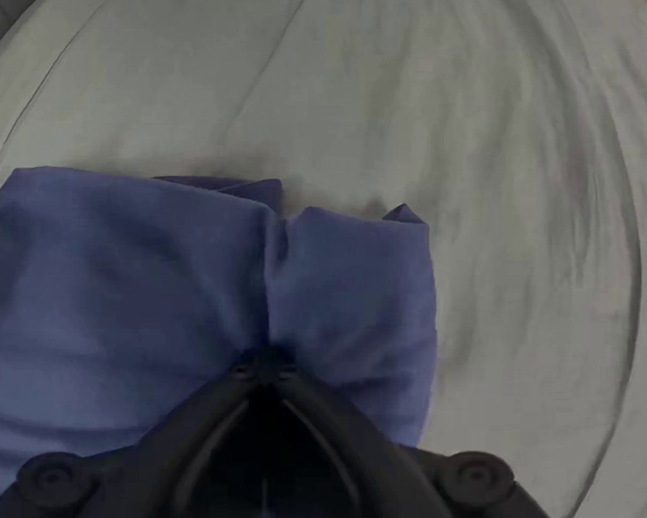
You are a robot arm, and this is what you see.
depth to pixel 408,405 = 3.9in.
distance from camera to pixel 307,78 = 5.6in.
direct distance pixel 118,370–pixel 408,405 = 4.6in.
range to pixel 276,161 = 5.2in.
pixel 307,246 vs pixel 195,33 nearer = Pixel 307,246.
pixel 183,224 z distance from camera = 4.6in.
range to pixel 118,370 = 4.2in.
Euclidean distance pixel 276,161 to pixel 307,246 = 1.8in.
